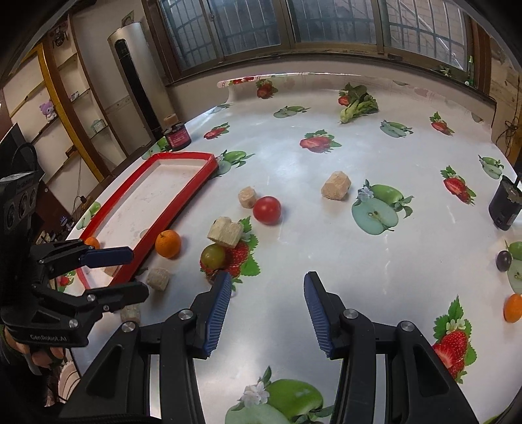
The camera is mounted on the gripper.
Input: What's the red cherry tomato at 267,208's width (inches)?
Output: 1.3
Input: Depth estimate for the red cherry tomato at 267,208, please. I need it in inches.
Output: 8.8
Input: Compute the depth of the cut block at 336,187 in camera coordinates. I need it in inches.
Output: 8.8
